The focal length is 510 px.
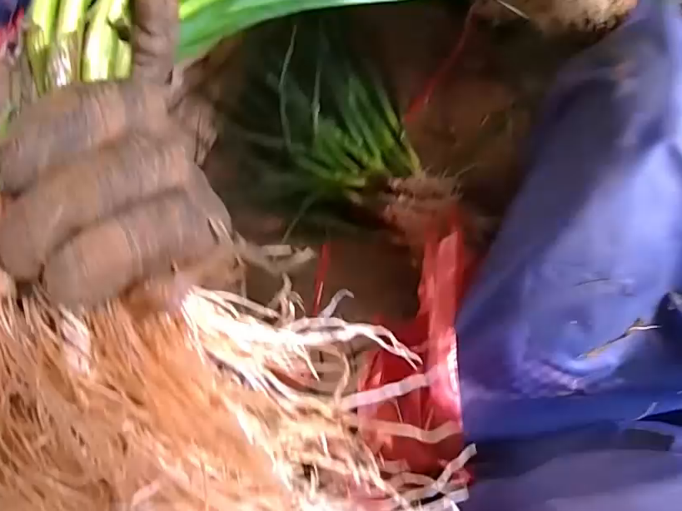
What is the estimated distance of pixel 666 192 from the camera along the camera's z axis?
0.23 meters

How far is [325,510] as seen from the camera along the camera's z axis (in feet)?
0.45

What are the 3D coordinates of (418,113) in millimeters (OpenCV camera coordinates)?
(118, -227, 794)

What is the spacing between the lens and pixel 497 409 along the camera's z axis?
328mm

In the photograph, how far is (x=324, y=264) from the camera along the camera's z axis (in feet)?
2.94

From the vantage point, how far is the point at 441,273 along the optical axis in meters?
0.35

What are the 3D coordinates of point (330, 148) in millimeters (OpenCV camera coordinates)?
(-20, -165, 798)

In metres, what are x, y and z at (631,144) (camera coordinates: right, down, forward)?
(0.144, -0.058, 0.224)

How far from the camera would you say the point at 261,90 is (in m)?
0.87

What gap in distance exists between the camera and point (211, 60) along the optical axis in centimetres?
102.0

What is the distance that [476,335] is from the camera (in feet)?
1.06

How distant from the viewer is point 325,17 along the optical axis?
815mm

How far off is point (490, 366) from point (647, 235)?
0.14 metres
